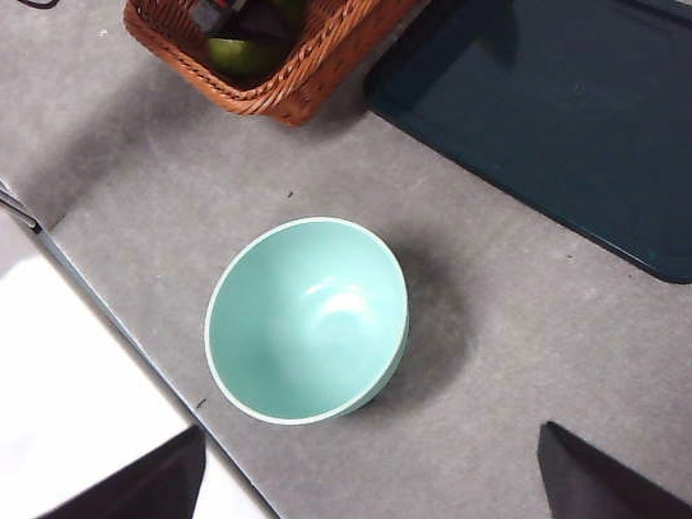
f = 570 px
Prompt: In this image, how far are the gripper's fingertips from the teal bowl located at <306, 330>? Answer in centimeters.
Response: The fingertips are 25.0 cm from the teal bowl located at <306, 330>.

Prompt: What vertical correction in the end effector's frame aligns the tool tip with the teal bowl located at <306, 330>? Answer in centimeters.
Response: For the arm to point straight at the teal bowl located at <306, 330>, its up/down shift in gripper coordinates is 7.7 cm down.

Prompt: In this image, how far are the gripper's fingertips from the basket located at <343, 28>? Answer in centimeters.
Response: The fingertips are 31.6 cm from the basket located at <343, 28>.

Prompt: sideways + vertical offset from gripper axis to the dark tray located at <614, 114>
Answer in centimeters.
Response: To line the gripper up with the dark tray located at <614, 114> in its own frame, it should move 14.9 cm right and 5.3 cm up.

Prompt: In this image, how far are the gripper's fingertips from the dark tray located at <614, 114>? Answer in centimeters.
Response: The fingertips are 31.3 cm from the dark tray located at <614, 114>.

